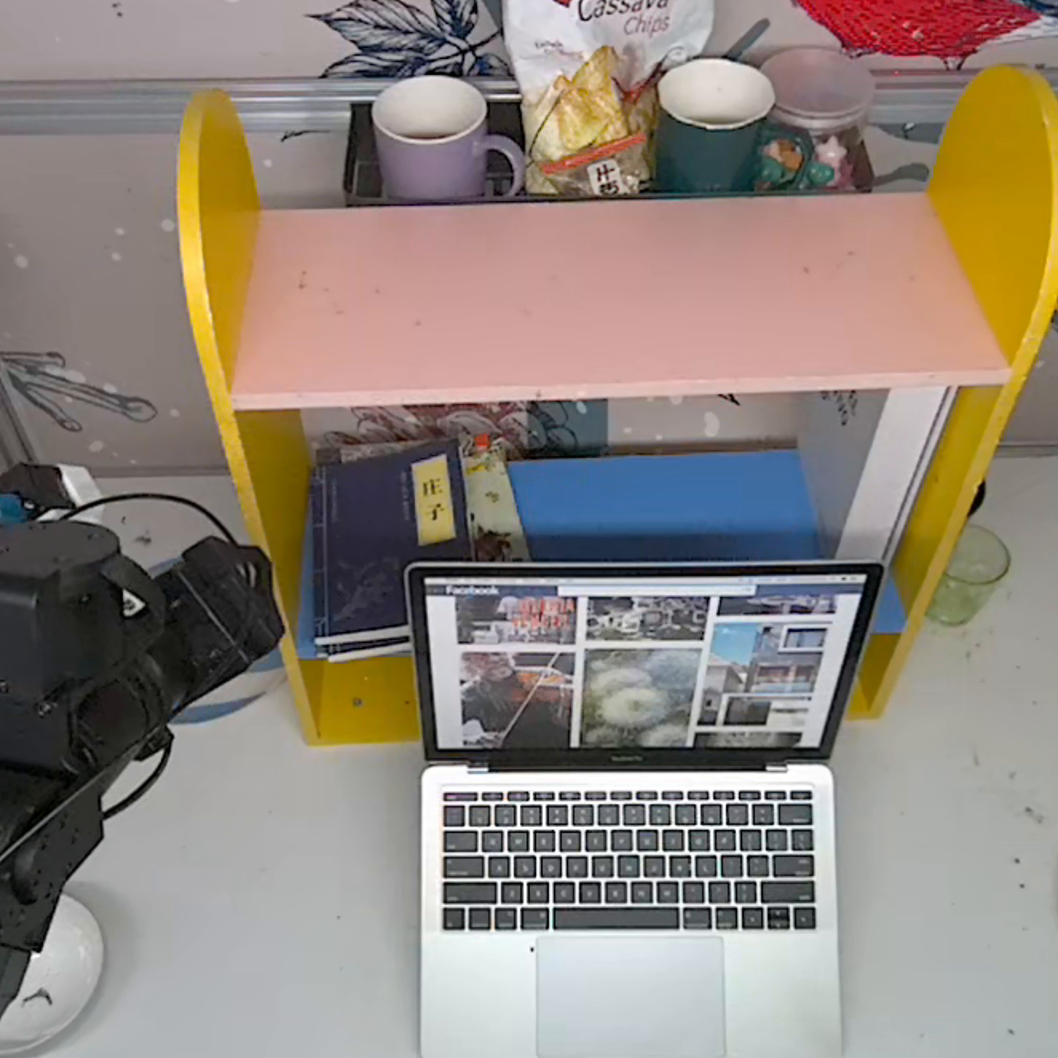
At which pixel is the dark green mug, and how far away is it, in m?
(715, 107), 0.859 m
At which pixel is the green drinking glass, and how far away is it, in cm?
(955, 600), 108.2 cm
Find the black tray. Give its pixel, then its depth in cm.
(530, 195), 88.6 cm
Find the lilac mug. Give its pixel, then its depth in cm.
(433, 142), 82.4 cm
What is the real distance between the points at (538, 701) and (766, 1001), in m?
0.279
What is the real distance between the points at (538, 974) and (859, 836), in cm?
31.0
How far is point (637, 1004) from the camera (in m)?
0.846
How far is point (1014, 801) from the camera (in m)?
0.984
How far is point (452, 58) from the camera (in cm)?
96.4
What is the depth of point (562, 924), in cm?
84.2
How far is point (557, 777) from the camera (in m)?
0.847
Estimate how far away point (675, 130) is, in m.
0.814
